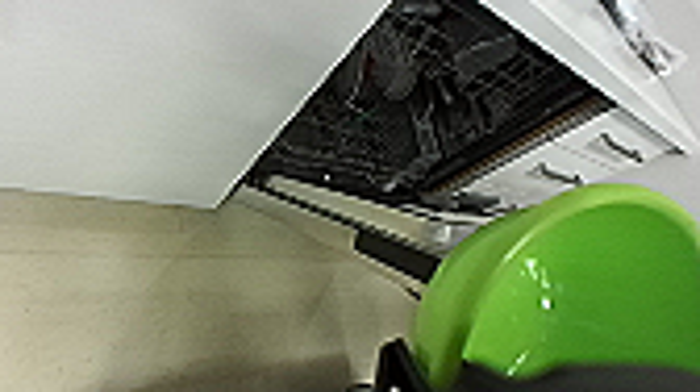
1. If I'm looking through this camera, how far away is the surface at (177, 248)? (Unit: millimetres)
~964 mm
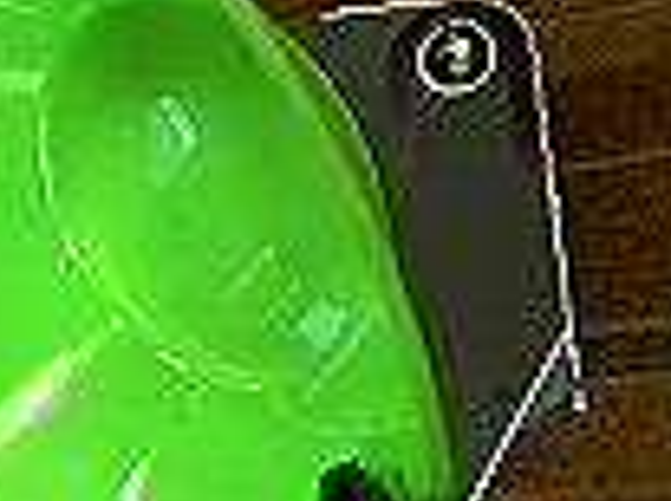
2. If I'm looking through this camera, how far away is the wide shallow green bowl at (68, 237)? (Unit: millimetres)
~180 mm
